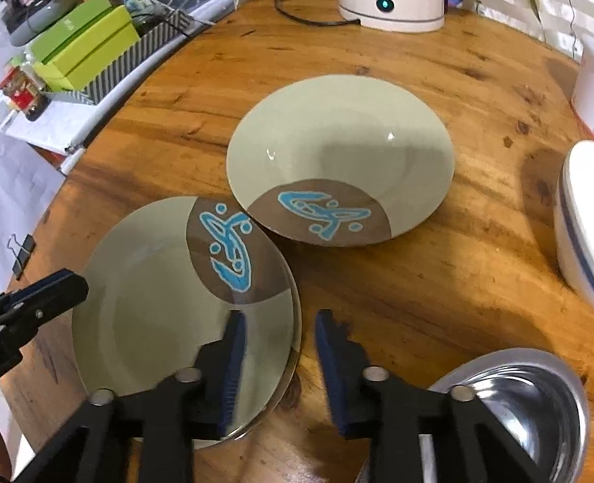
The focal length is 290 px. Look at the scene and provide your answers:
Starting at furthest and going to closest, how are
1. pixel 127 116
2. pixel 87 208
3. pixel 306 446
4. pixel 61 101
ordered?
pixel 61 101 → pixel 127 116 → pixel 87 208 → pixel 306 446

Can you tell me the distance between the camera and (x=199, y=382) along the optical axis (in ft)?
0.23

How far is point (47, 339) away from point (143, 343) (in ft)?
0.45

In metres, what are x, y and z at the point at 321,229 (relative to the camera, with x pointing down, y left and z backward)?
(-0.006, -0.013, -0.156)

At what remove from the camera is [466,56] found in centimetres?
23.5

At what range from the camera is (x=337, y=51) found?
25.7cm

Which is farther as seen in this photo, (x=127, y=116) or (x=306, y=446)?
(x=127, y=116)

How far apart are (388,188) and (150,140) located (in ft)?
0.73

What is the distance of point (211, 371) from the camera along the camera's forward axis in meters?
0.08

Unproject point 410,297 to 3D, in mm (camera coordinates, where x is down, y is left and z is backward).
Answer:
(31, -63, -151)

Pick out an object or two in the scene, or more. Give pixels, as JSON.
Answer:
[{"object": "steel bowl", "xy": [515, 415]}]

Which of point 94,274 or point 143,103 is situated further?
point 143,103

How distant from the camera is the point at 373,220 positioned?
0.15 meters

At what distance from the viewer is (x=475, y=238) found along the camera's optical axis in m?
0.16

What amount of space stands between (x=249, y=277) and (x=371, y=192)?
0.286 feet

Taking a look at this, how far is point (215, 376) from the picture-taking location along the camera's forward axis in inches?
3.01

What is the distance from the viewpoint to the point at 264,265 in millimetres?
146

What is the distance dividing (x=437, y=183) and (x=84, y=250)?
0.28 m
